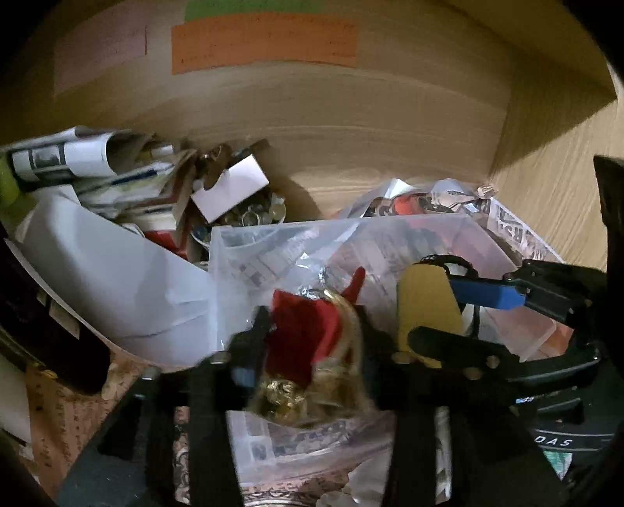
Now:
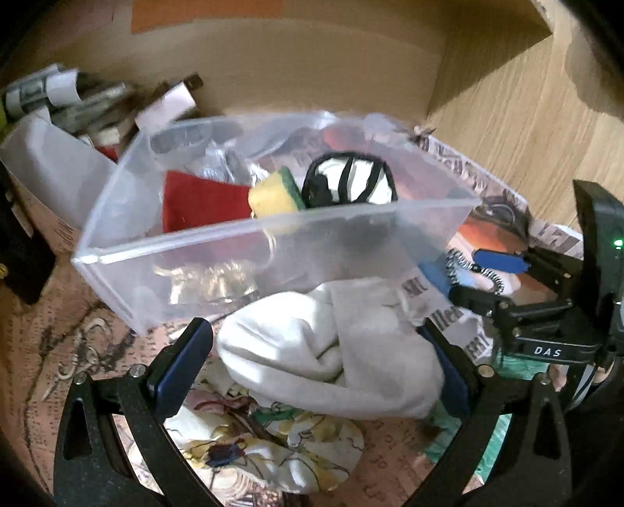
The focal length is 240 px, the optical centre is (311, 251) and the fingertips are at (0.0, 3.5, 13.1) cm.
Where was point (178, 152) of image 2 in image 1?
[252, 244]
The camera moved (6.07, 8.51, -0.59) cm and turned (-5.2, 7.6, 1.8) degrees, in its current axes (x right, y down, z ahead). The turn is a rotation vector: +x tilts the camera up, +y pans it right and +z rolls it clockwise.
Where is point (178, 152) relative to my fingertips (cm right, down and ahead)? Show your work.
Match in image 1: (252, 244)
Lens distortion: too large to triangulate
Depth by eye ≈ 18.9 cm
Right of the camera ≈ -12.7 cm
Down from the camera ≈ -9.5 cm
From the fingertips = (right, down, depth) − fingertips = (-12.7, -9.5, 18.9) − (0.0, 3.5, 13.1) = (-12.7, -13.0, 5.8) cm
Between the fingers? no
